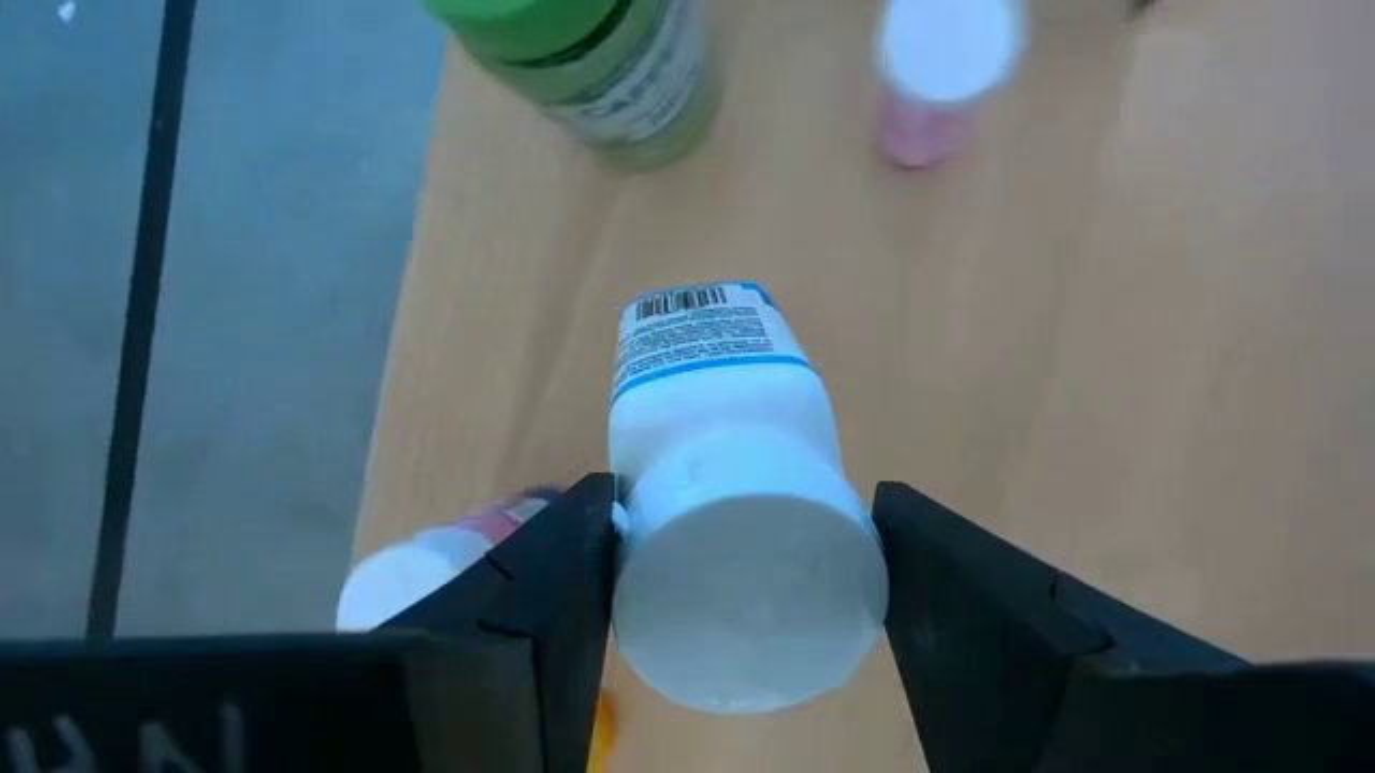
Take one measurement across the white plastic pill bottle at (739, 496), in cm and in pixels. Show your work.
Physical span ≈ 3.2 cm
Opposite edges: (619, 500), (855, 494)
Span in pixels = √((855 - 619)² + (500 - 494)²) = 236 px
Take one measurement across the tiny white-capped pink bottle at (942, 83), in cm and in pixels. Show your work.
Physical span ≈ 2.4 cm
Opposite edges: (881, 83), (1002, 83)
Span in pixels = 1002 - 881 = 121 px
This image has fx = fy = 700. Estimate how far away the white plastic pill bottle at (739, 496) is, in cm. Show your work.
Depth = focal length × physical span / span in pixels = 700 × 3.2 / 236 = 9.5 cm
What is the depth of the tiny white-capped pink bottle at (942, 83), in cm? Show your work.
Depth = focal length × physical span / span in pixels = 700 × 2.4 / 121 = 13.9 cm
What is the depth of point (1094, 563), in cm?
32.9
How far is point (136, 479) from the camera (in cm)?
138.5
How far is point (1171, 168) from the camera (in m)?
0.32
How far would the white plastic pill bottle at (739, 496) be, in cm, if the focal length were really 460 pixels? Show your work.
Depth = focal length × physical span / span in pixels = 460 × 3.2 / 236 = 6.2 cm
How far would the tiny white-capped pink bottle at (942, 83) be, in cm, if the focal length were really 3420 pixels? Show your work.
Depth = focal length × physical span / span in pixels = 3420 × 2.4 / 121 = 67.8 cm
